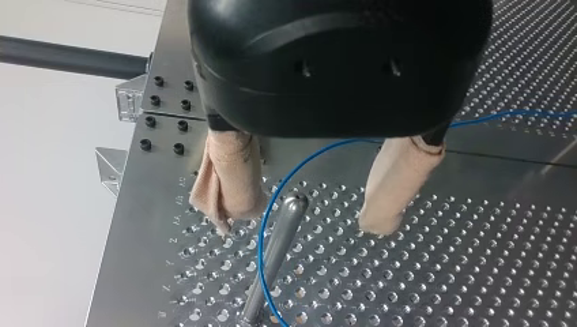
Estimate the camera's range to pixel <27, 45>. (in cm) 46.8
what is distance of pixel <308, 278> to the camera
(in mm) 342
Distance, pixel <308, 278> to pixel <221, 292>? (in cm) 7.2
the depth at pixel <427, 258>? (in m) 0.383
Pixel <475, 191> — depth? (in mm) 450
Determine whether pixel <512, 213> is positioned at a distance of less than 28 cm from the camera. nope
